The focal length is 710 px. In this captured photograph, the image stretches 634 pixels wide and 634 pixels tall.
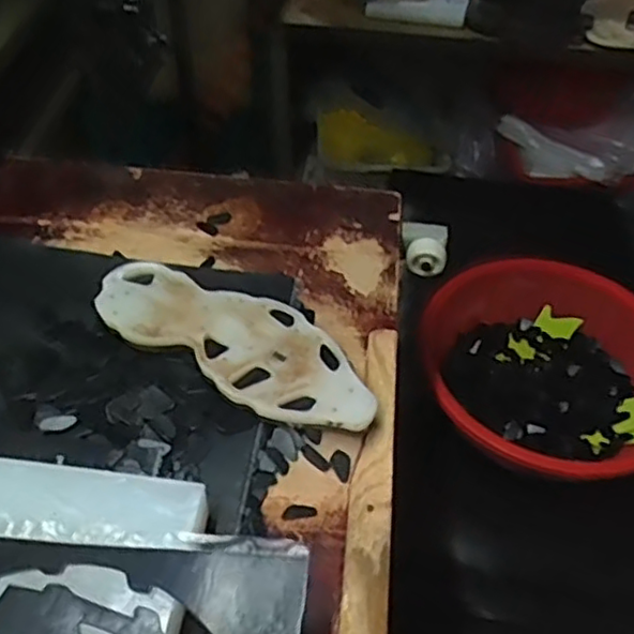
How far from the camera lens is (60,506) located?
49.4 cm

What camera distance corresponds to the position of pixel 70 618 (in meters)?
0.45

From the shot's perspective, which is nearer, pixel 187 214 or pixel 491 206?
pixel 187 214

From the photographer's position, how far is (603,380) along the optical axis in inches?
44.22

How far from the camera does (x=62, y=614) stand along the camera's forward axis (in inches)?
17.61

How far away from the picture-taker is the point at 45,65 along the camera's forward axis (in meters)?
0.88

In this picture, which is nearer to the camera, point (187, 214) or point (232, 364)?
point (232, 364)

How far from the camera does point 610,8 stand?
1372mm

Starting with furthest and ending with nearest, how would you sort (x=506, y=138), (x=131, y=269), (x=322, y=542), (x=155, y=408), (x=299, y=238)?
(x=506, y=138)
(x=299, y=238)
(x=131, y=269)
(x=155, y=408)
(x=322, y=542)

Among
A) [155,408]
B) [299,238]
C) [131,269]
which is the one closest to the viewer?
[155,408]

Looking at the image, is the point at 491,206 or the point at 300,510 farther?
the point at 491,206

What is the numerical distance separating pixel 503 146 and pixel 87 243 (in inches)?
48.70

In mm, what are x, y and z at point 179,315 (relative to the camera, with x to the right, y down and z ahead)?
(-121, -1, 633)

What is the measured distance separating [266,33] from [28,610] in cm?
129.8

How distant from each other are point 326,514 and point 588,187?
140.3 centimetres

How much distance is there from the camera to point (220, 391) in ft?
1.97

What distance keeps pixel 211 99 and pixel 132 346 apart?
1.17 m

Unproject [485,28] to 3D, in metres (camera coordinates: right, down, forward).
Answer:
(0.324, -0.555, 1.364)

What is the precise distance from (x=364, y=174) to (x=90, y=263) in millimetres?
1110

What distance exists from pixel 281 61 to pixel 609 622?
124.3 cm

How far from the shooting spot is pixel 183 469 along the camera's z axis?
565 millimetres

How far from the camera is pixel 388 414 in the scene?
1.967ft

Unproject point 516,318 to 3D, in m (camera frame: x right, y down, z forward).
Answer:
(0.338, 0.003, 1.198)
